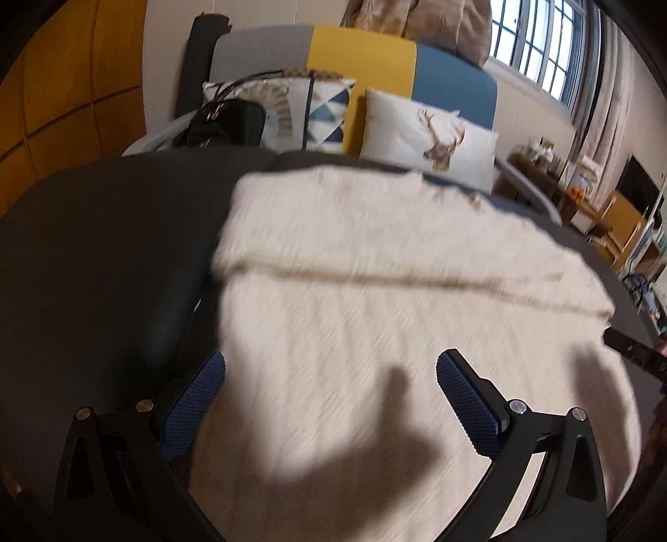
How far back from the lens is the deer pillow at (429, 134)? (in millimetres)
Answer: Somewhere near 671 millimetres.
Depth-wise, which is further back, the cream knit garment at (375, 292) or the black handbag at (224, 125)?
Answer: The black handbag.
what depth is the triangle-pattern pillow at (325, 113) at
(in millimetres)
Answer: 650 millimetres from the camera.
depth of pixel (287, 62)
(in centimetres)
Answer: 63.6 centimetres, roughly.
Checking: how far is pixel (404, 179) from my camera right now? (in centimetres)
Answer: The depth is 30.3 centimetres.
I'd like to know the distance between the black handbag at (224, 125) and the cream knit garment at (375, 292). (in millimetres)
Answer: 690 millimetres
